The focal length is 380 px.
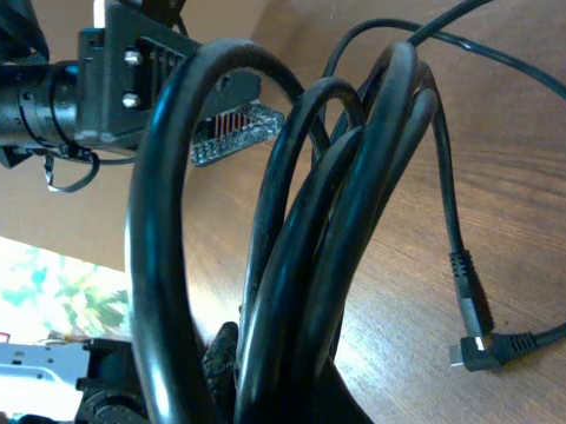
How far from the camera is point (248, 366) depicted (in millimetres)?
71

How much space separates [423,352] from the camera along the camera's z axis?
290 mm

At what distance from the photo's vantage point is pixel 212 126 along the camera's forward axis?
28.2cm

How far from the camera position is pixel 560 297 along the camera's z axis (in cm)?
23.2

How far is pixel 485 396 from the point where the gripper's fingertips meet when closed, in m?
0.217

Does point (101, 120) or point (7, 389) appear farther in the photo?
point (7, 389)

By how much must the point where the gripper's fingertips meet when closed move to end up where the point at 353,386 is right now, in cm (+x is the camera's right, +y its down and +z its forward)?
(6.4, 11.7, 23.7)

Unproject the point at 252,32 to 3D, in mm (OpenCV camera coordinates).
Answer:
(-78, -461, 974)

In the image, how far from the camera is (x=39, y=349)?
394 mm

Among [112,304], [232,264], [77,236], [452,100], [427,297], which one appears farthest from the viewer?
[112,304]

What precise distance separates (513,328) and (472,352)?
0.031 meters

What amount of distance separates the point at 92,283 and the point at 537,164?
264.6cm

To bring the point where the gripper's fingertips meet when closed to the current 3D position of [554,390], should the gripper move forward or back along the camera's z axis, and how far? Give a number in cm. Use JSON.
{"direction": "forward", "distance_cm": 12.4}

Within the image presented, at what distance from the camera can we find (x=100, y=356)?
418 millimetres

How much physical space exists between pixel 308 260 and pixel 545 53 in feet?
1.056

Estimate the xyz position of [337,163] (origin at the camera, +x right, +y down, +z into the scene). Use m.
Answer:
(0.012, -0.010, 0.082)

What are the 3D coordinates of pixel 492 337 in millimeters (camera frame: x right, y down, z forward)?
(131, 79, 243)

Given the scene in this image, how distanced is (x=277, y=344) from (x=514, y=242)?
252 millimetres

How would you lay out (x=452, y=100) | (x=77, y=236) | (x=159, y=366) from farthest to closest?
(x=77, y=236), (x=452, y=100), (x=159, y=366)

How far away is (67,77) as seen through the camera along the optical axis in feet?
0.750

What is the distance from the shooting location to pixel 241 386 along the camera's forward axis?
0.067 m

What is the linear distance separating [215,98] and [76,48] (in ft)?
2.561

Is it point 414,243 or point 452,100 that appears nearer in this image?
point 414,243

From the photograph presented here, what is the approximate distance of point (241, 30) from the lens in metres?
0.958

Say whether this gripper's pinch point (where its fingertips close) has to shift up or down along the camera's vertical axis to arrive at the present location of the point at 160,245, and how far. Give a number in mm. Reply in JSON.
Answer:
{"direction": "up", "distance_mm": 29}

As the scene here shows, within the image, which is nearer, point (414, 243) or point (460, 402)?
point (460, 402)

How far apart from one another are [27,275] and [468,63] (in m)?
2.606
